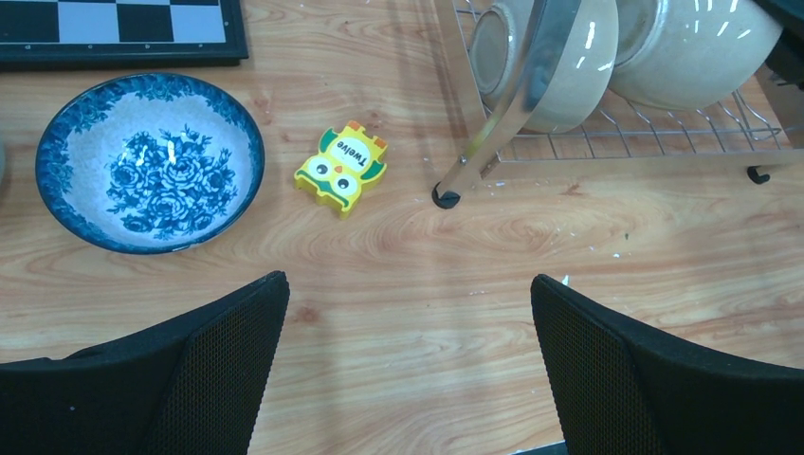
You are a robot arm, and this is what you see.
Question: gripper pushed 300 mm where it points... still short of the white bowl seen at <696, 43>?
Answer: no

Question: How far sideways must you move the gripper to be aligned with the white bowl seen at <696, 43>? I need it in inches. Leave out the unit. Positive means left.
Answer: -7.0

